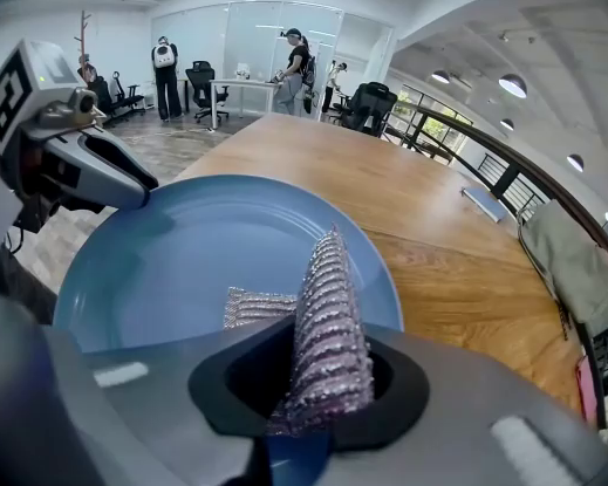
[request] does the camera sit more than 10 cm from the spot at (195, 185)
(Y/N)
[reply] Y
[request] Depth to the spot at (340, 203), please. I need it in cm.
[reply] 23.8 cm or so.
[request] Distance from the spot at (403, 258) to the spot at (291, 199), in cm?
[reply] ~14.6 cm
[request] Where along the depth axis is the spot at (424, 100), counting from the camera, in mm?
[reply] 3974 mm from the camera.
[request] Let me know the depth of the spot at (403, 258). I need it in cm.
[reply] Close to 19.1 cm.
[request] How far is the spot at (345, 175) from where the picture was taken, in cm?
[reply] Roughly 29.9 cm.
